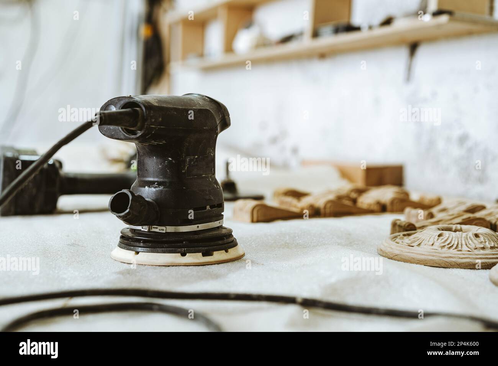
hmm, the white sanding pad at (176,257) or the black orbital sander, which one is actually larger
The black orbital sander.
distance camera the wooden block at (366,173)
~1280 millimetres.
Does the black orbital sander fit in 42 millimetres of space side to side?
No.
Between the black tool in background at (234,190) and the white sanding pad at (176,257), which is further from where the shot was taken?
The black tool in background.
